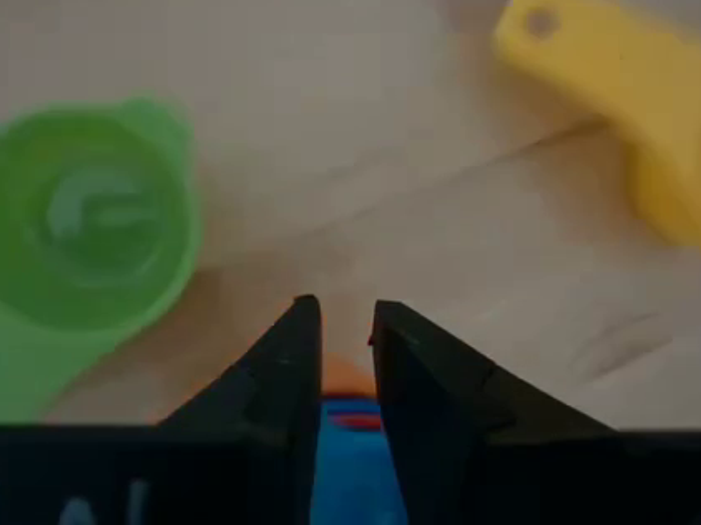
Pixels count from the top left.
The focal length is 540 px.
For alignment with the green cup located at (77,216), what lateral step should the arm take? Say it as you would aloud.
Seven centimetres to the left
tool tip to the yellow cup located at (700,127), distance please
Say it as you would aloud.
Fourteen centimetres
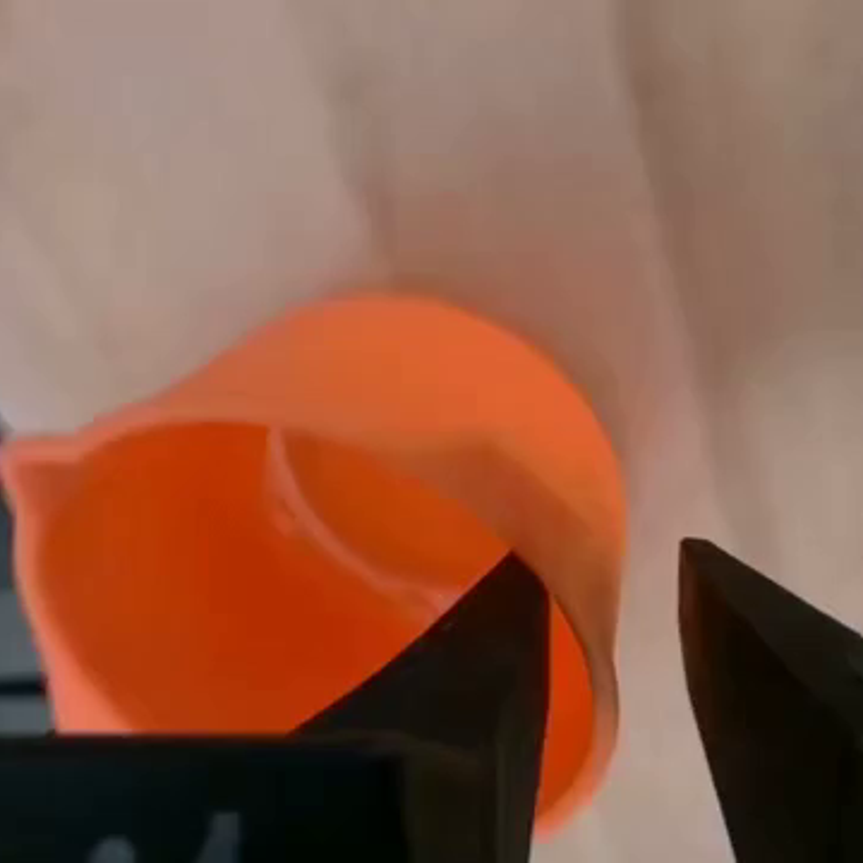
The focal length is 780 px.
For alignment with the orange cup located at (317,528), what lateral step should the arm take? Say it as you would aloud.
Six centimetres to the left
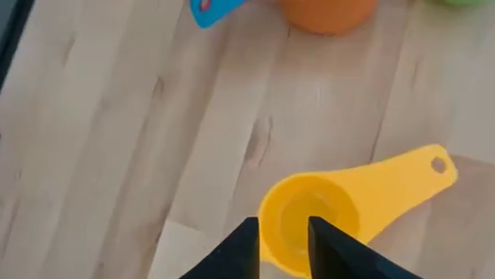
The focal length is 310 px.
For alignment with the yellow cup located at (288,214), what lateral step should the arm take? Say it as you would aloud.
One centimetre to the right
